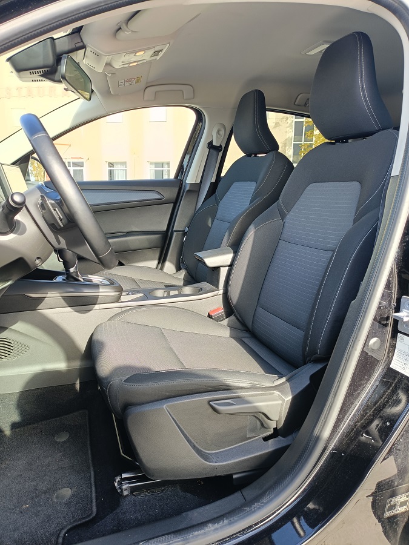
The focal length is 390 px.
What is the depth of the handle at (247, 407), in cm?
81.1
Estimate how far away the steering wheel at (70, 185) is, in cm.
85.7
